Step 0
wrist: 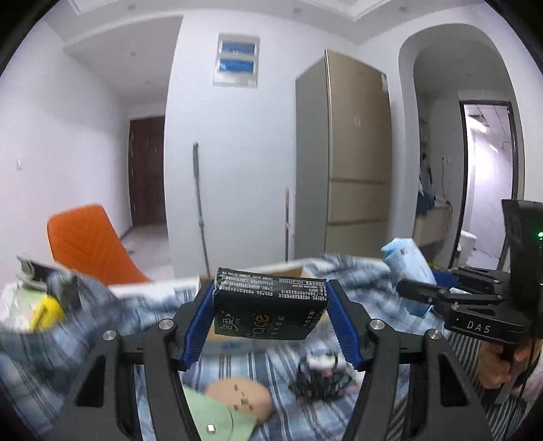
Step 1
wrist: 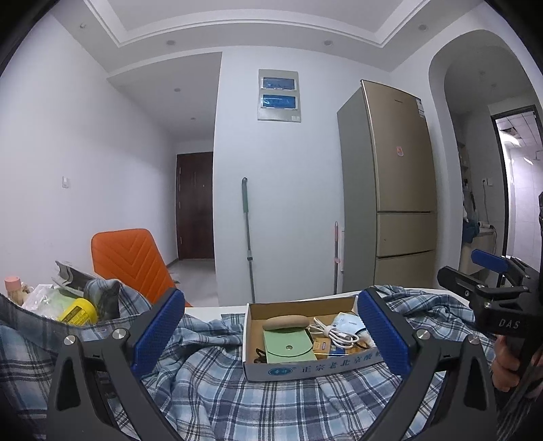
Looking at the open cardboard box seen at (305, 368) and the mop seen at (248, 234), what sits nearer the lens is the open cardboard box.
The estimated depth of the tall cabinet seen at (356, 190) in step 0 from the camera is 114.9 cm.
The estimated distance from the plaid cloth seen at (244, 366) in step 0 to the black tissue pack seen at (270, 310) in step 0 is 21.5 cm.
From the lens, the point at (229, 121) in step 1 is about 137.8 cm away.
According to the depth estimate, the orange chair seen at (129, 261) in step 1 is 71.7 cm from the camera.
